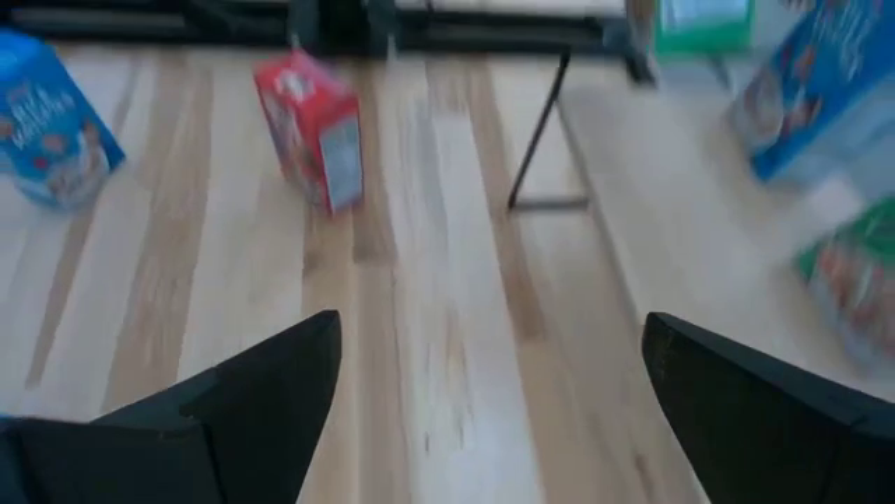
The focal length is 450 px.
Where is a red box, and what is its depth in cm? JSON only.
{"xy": [313, 132], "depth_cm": 33.0}
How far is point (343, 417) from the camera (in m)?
0.338
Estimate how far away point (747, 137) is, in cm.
31.9
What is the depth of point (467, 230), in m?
0.440
